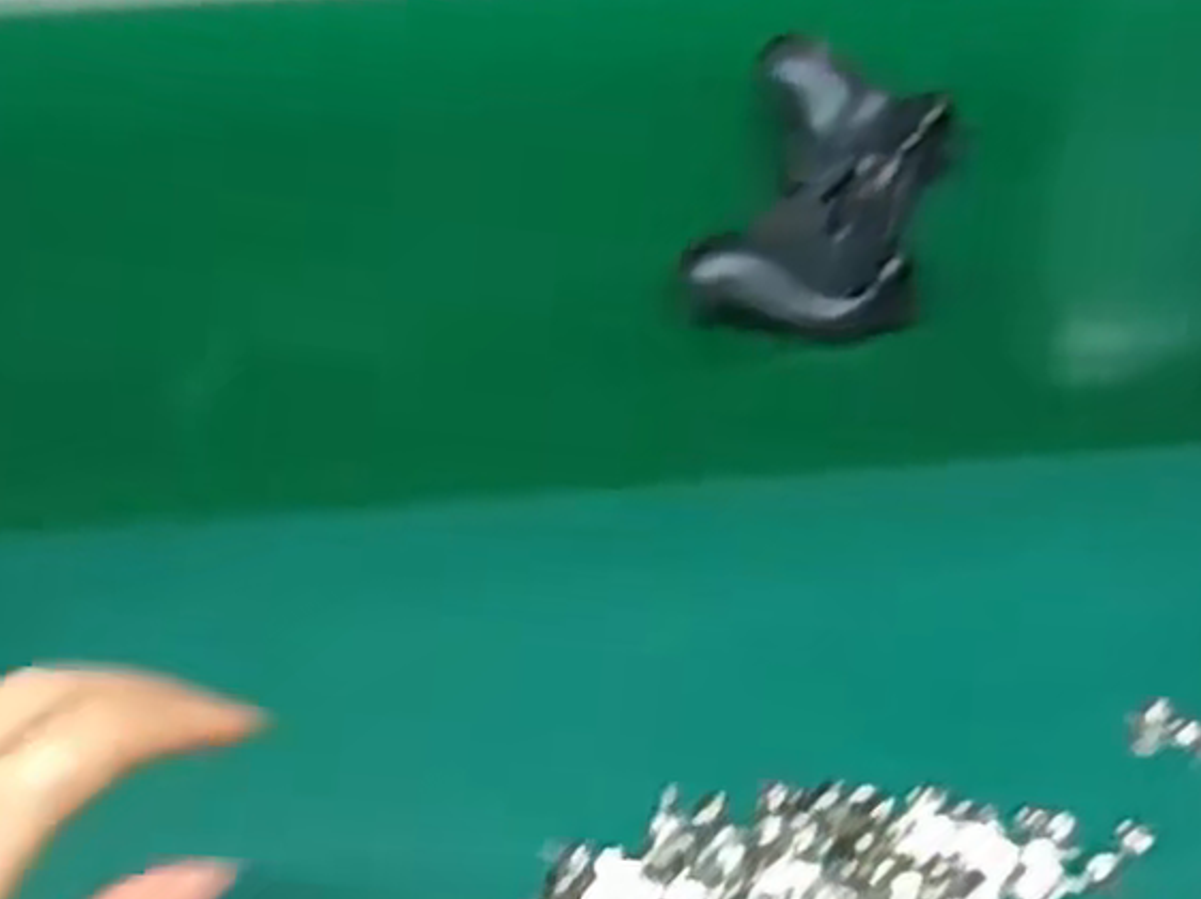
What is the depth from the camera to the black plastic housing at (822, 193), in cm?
63.9
